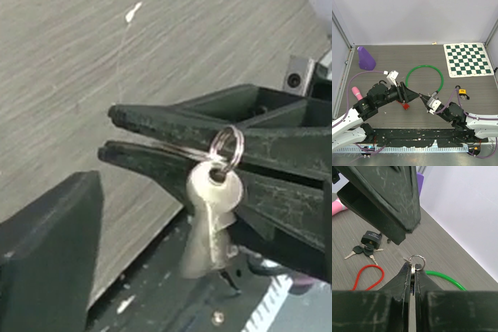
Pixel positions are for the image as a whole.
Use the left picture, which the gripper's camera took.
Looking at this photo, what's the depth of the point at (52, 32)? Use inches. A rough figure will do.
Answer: I'd estimate 18 inches.
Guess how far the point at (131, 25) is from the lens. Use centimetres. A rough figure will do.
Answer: That's 51 centimetres.
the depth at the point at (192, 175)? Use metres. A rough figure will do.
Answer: Approximately 0.17 metres.
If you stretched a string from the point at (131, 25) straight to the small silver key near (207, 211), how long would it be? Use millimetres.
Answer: The distance is about 349 millimetres.
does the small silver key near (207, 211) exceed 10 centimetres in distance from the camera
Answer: yes
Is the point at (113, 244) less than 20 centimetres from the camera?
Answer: no
